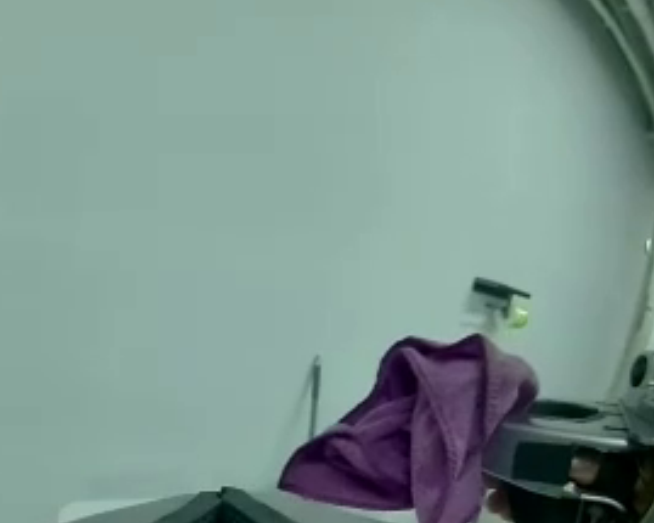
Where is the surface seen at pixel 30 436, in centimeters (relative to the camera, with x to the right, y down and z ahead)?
(-66.9, 40.7, 60.5)

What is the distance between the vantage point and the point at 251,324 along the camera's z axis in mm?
896

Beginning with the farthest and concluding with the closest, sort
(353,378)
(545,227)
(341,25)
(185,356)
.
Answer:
1. (545,227)
2. (353,378)
3. (341,25)
4. (185,356)

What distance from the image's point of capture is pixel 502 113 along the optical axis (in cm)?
133.8

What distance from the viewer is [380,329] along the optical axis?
3.785ft

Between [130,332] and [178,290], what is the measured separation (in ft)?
0.48

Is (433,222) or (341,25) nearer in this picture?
(341,25)

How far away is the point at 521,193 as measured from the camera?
4.867ft

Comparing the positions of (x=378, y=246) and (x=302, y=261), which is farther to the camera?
(x=378, y=246)

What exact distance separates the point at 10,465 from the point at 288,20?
1288mm

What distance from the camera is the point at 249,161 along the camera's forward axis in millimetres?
824

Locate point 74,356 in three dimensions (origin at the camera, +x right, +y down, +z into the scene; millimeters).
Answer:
(-540, 202, 652)

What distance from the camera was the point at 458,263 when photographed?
131.5cm

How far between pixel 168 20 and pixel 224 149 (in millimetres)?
307

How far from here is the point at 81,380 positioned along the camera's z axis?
26.26 inches

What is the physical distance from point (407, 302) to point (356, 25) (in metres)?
0.81

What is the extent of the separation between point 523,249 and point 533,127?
0.49 meters

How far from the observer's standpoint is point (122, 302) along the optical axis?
70.2cm

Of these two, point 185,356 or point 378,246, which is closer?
point 185,356

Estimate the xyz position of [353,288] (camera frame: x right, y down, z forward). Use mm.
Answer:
(76, 75, 1062)

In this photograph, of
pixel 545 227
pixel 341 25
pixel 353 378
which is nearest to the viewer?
pixel 341 25

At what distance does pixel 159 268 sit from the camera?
740mm

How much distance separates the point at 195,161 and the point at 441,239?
2.689 ft
